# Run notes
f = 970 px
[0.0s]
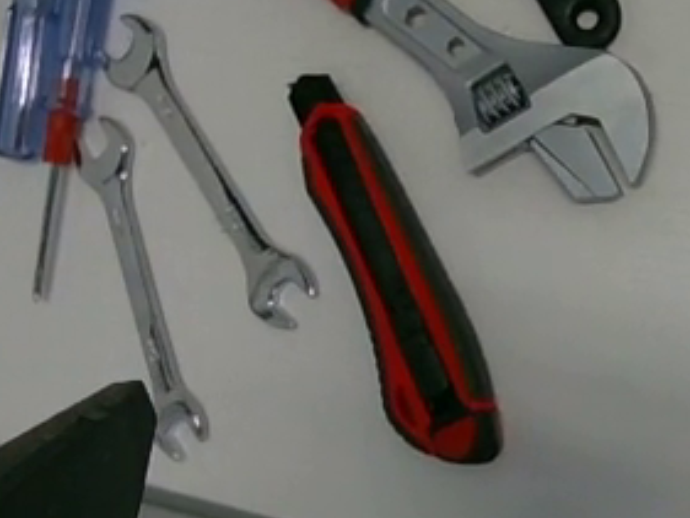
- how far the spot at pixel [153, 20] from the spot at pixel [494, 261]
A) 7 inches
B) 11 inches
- A) 7 inches
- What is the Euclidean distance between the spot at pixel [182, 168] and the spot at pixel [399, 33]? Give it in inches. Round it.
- 4 inches.
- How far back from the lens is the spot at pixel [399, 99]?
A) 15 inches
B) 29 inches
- A) 15 inches
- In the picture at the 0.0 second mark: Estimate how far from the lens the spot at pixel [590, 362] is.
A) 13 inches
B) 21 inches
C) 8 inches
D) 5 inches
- A) 13 inches
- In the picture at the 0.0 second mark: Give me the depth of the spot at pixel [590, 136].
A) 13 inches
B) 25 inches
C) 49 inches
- A) 13 inches
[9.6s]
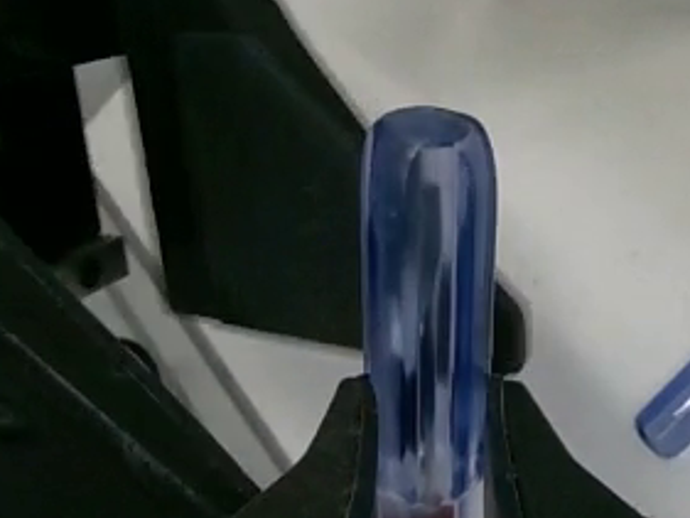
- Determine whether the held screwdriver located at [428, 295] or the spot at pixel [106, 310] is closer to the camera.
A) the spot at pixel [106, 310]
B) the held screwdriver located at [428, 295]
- B) the held screwdriver located at [428, 295]
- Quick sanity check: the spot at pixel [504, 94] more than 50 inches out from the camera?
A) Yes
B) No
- B) No
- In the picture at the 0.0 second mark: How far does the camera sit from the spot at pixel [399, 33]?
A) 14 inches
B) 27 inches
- A) 14 inches
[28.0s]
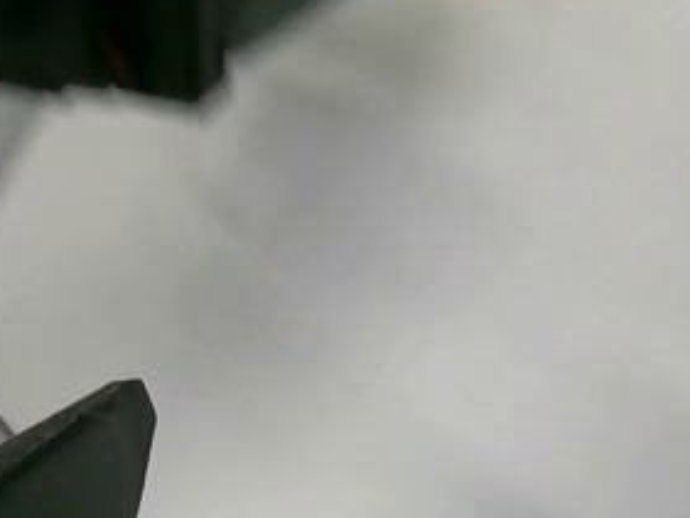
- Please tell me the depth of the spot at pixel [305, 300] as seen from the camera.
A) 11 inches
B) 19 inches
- B) 19 inches
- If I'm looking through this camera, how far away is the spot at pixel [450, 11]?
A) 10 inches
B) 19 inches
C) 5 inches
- B) 19 inches
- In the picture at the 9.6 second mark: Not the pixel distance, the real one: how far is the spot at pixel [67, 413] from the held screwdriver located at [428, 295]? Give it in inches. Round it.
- 2 inches.
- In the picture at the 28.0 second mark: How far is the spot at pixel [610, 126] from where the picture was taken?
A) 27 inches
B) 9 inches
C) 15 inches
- C) 15 inches
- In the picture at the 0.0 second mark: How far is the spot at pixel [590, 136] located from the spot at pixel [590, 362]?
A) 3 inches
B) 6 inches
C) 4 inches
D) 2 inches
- A) 3 inches
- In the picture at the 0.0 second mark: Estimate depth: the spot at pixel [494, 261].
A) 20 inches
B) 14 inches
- B) 14 inches
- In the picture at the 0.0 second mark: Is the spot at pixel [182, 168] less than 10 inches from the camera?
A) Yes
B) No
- B) No
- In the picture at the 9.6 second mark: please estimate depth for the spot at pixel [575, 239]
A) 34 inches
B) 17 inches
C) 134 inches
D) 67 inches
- B) 17 inches
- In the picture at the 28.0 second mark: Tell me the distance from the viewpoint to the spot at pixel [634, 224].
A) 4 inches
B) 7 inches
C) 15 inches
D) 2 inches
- C) 15 inches
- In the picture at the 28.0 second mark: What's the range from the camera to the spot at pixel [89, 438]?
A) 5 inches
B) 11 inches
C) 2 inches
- A) 5 inches
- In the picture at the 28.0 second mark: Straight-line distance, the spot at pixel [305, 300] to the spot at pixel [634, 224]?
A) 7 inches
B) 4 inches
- A) 7 inches
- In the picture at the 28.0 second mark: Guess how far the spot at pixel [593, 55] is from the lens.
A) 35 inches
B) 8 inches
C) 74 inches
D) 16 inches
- D) 16 inches
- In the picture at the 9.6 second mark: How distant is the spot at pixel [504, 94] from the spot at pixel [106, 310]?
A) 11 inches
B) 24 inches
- A) 11 inches
